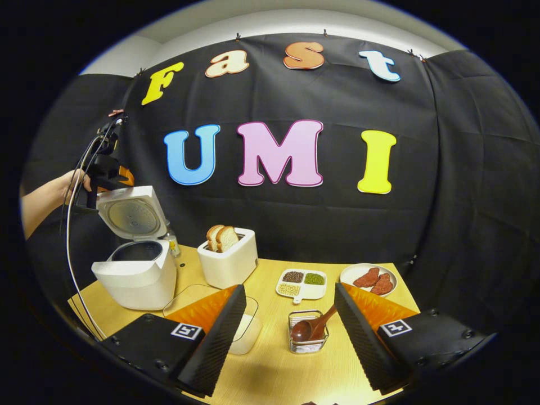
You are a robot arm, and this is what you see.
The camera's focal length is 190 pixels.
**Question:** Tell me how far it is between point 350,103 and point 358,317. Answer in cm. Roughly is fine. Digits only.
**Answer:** 82

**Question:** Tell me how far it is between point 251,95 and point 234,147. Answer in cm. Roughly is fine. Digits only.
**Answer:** 28

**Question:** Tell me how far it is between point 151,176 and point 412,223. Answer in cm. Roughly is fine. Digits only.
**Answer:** 136

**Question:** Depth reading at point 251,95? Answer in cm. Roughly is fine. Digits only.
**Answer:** 67

